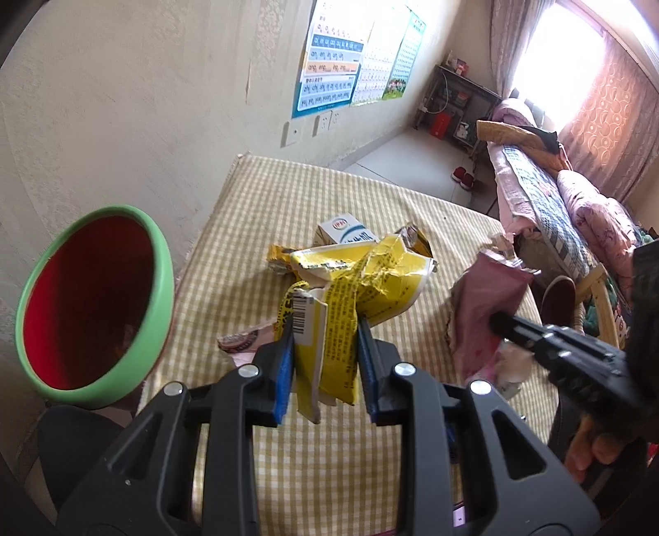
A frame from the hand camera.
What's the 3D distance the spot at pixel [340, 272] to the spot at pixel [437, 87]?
Approx. 8.9 ft
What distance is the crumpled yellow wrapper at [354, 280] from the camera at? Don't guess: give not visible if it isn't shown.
Approx. 0.4 ft
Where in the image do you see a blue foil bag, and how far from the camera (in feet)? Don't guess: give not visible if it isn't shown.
not visible
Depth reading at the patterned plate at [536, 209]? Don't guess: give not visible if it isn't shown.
not visible
